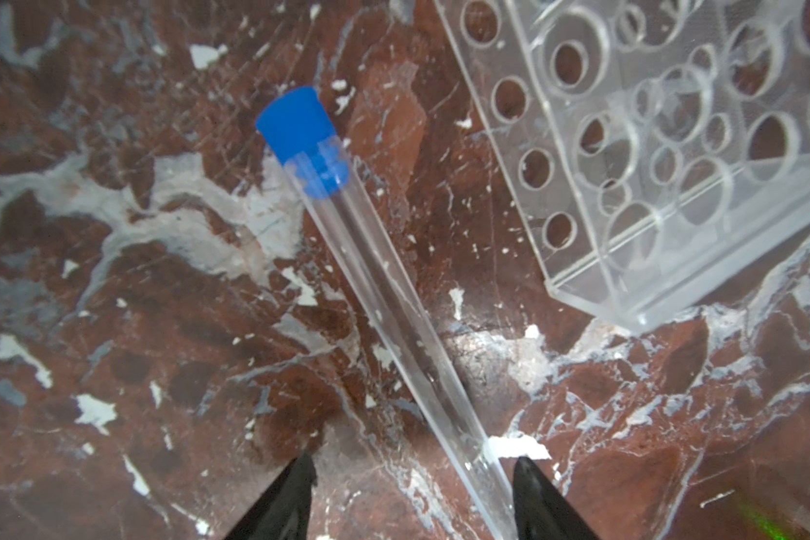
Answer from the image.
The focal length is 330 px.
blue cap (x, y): (299, 125)
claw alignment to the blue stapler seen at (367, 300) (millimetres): no blue stapler in view
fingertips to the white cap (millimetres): not in frame
